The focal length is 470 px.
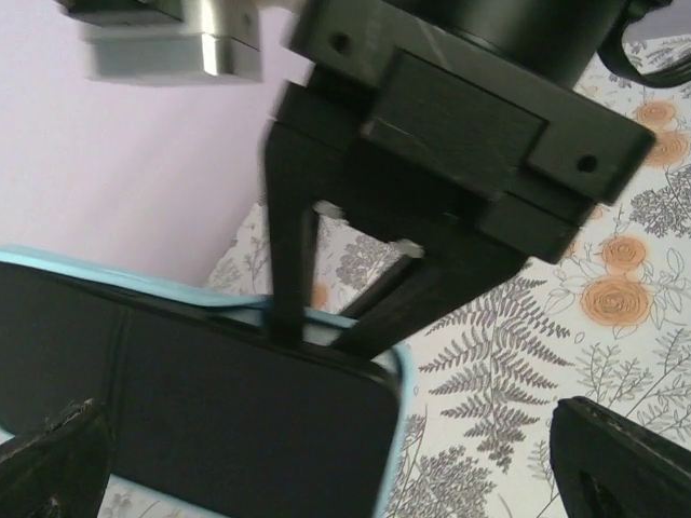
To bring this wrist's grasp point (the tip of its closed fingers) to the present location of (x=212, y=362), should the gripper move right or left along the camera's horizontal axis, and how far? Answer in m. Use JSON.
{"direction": "left", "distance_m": 0.036}

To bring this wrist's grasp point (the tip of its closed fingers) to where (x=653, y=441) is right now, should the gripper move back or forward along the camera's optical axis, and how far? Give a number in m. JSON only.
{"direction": "back", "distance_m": 0.023}

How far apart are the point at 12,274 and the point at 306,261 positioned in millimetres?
97

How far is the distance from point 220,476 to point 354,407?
54mm

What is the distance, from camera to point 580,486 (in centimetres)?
8.6

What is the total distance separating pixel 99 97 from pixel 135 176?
0.08m

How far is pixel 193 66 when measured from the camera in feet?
0.35

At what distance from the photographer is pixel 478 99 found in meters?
0.08

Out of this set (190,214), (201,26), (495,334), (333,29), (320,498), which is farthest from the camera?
(190,214)

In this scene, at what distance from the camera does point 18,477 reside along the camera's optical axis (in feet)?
0.21

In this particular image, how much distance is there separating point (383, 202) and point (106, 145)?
390 mm

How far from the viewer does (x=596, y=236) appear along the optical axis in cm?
36.0

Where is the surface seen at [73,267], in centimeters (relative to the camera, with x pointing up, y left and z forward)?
(-0.3, 8.6, 14.2)

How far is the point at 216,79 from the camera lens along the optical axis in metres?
0.11

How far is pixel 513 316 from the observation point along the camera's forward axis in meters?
0.35

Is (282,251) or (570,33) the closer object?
(570,33)

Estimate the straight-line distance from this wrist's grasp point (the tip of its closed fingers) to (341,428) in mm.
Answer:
42

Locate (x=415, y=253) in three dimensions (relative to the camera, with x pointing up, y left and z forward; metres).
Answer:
(0.001, -0.017, 0.114)

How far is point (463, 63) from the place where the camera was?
0.08 meters

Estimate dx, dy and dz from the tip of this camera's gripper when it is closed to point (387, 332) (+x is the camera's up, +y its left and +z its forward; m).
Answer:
(0.014, -0.015, 0.032)

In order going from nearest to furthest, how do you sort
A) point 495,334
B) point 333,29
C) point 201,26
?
point 333,29, point 201,26, point 495,334

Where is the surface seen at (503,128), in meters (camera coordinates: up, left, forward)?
(0.023, -0.027, 0.082)

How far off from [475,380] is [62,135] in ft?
1.25

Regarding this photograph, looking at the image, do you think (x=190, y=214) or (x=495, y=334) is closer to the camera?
(x=495, y=334)

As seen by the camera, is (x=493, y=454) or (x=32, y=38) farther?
(x=32, y=38)

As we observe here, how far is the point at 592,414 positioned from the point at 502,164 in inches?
1.81

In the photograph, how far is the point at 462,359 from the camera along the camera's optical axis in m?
0.34
